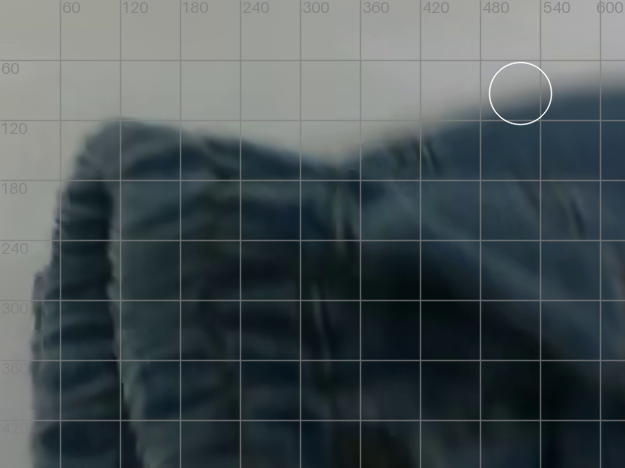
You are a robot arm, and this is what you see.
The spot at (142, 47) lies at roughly 235 mm from the camera.
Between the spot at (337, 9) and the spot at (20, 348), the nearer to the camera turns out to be the spot at (20, 348).
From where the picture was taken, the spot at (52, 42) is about 232 mm away.
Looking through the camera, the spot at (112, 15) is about 238 mm away.
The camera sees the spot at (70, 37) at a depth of 233 mm.
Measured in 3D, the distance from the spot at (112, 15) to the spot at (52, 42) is 16 mm.
